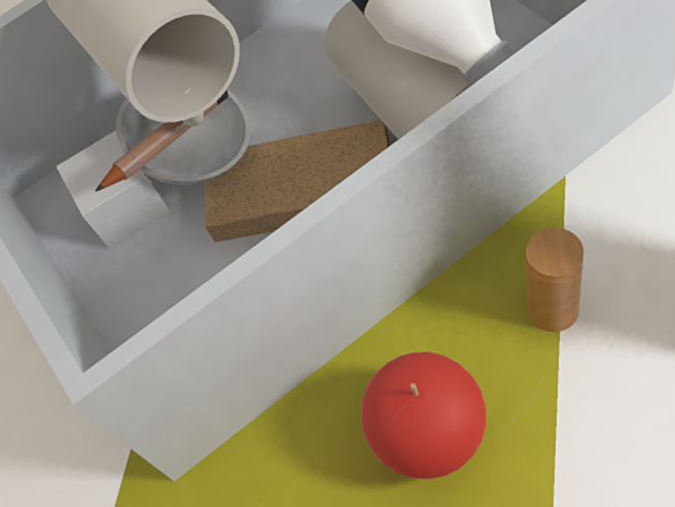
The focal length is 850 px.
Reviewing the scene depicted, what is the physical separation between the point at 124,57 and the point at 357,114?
0.194 m

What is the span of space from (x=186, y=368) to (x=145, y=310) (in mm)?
134

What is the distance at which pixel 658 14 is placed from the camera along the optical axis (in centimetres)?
45.5

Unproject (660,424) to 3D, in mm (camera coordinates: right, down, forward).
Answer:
(164, 86, 431)

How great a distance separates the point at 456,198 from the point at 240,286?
13.4cm

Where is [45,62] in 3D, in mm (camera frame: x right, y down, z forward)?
(-187, -122, 542)

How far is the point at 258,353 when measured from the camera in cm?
43.3

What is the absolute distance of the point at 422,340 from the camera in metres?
0.480

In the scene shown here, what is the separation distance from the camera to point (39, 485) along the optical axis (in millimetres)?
484

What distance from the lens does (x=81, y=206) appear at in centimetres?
52.4

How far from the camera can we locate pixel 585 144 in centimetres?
50.4

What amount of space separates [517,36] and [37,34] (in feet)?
1.025

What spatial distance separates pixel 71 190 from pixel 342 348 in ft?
0.655

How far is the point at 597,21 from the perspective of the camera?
42.2 centimetres

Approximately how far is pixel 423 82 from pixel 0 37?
0.257m

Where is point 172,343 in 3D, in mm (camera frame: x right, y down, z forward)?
(-74, 41, 382)

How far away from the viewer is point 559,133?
1.559 feet

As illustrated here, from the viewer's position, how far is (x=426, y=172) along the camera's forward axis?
1.370 ft
